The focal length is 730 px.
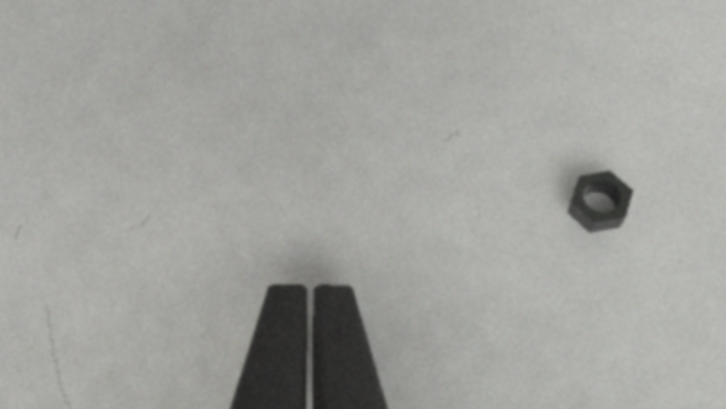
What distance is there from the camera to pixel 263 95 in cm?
15.8

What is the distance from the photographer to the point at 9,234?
0.488 feet

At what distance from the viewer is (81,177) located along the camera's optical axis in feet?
0.503

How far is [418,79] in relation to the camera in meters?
0.156

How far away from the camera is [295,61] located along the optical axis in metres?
0.161

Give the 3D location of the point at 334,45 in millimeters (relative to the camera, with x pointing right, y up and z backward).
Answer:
(-6, 35, -162)

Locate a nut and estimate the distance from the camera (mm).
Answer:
[603,186], 138 mm

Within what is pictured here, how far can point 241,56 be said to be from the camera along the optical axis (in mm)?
163

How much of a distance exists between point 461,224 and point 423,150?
0.69 inches

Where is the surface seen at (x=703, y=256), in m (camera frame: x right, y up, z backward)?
(0.060, -0.009, -0.134)

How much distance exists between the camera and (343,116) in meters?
0.153

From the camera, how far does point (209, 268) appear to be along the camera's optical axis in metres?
0.141

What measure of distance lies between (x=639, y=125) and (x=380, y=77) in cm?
5.2

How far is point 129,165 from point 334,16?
56 mm
